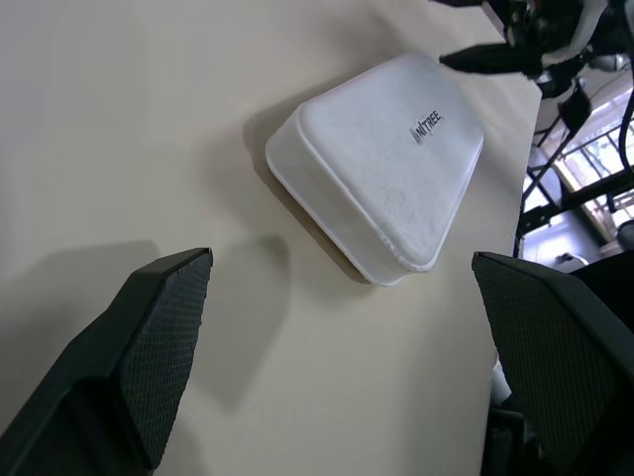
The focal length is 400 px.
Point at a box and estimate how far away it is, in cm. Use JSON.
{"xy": [382, 183], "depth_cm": 16.2}
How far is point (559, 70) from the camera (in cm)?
28.3
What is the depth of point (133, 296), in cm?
7.0
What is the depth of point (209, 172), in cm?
15.3
